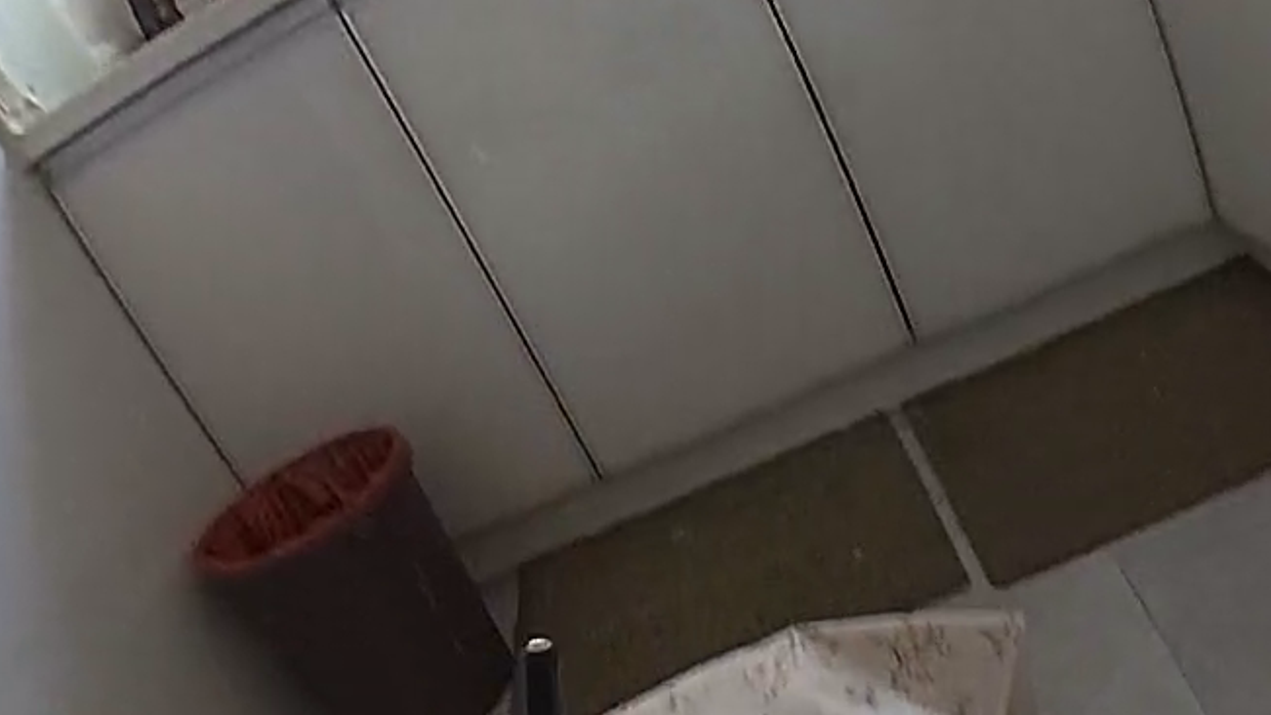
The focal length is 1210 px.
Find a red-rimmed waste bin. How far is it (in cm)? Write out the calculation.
Location: (342, 567)
Edges: (291, 671), (445, 529)
Apparent size = sqrt((445 - 291)**2 + (671 - 529)**2) = 209 px
Real size ~ 21.8 cm
Depth = focal length * real size / apparent size = 1210 * 21.8 / 209 = 126.2 cm
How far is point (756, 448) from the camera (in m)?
1.410
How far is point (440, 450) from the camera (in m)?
1.410
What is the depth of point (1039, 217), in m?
1.243
